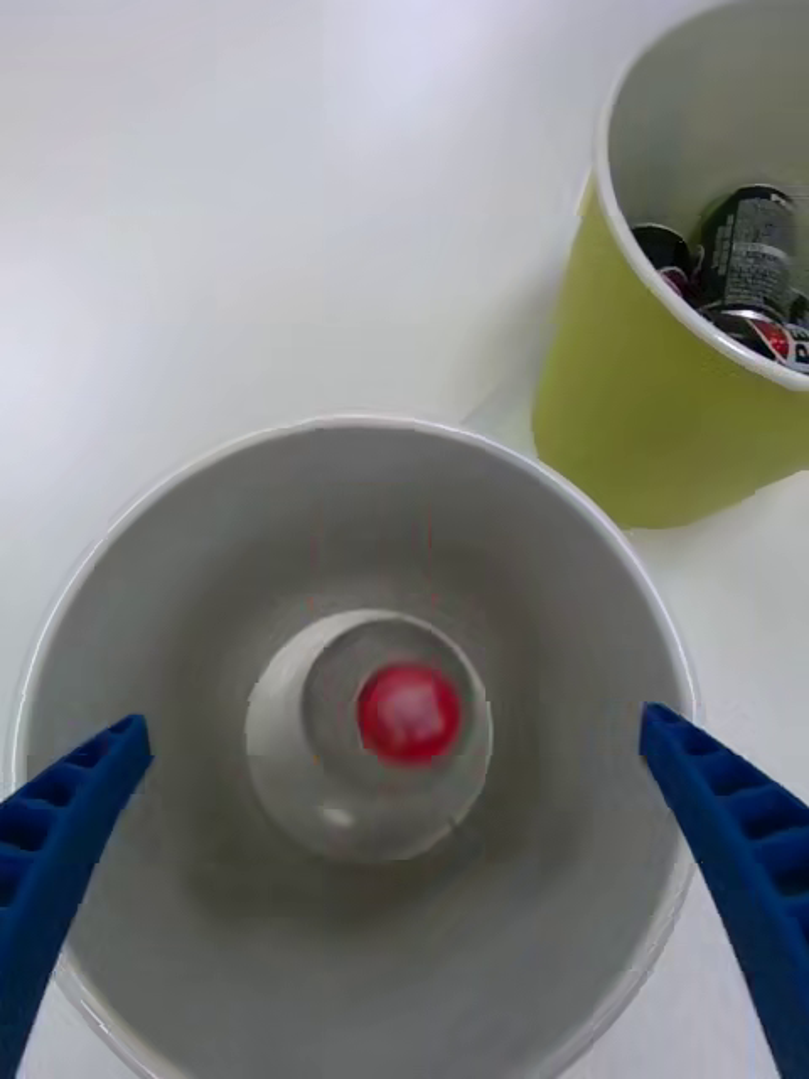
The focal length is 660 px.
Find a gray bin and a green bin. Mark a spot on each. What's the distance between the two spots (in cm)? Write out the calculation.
Gray bin: pixel (167, 590), depth: about 25.8 cm
Green bin: pixel (649, 420), depth: about 30.3 cm
Offset in the image plane: about 21.8 cm
Depth offset = 30.3 - 25.8 = 4.5 cm
Distance = sqrt(offset in the image plane^2 + depth offset^2) = sqrt(21.8^2 + 4.5^2) = 22.3 cm
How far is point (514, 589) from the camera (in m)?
0.303
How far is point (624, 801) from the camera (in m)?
0.235
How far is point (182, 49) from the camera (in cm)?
54.7
